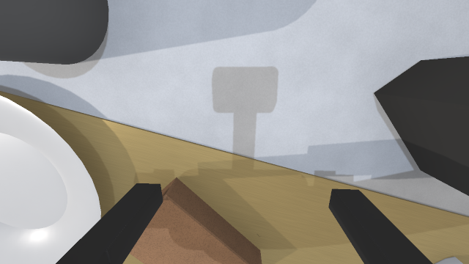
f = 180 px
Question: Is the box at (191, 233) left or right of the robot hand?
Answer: Left, that's it.

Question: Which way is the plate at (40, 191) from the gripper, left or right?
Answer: Left!

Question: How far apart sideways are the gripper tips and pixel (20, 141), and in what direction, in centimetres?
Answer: 14.9 cm left, more or less.

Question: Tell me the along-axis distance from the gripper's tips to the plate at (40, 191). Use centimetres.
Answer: 1.5 cm forward.

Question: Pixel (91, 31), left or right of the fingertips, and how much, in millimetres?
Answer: Best guess: 81 mm left.

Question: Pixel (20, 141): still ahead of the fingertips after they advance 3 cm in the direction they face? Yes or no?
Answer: no

